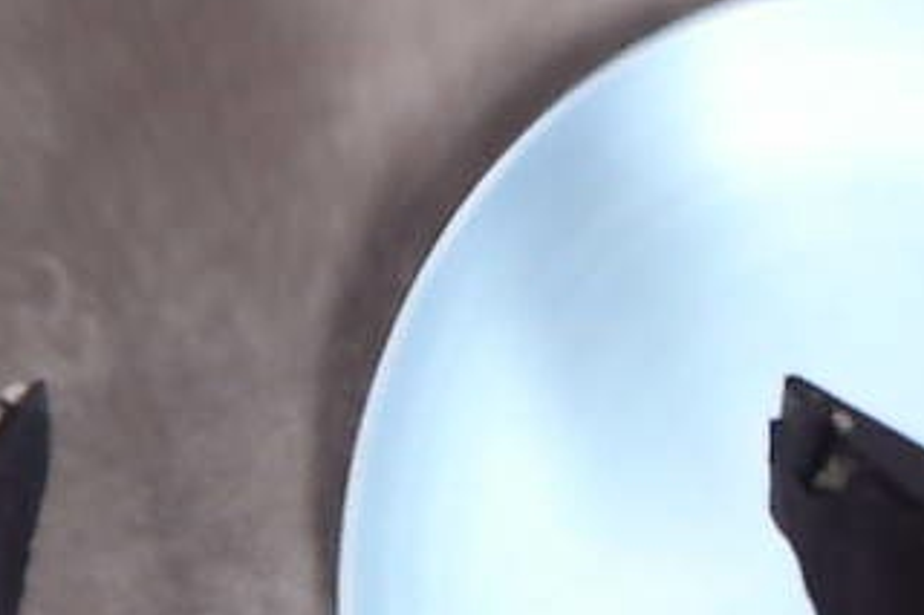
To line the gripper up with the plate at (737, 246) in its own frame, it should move 5.9 cm to the right and 2.5 cm down.
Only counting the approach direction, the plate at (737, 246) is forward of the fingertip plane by 10.1 cm.
